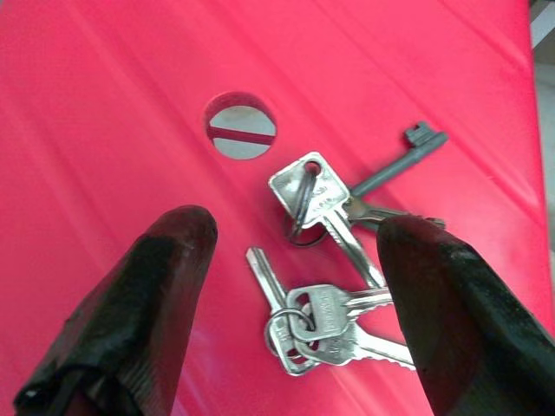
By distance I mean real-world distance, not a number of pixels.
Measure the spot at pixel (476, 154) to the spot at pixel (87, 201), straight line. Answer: About 6.0 in, straight-line.
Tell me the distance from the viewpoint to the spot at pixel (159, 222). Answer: That's 3.3 in.
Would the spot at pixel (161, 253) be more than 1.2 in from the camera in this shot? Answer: yes
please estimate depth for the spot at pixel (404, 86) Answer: Estimated at 5.8 in.
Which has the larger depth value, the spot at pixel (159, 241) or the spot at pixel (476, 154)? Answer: I think the spot at pixel (476, 154).
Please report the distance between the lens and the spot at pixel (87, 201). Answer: The depth is 5.2 in.
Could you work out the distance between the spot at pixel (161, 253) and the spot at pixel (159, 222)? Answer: About 0.7 in.
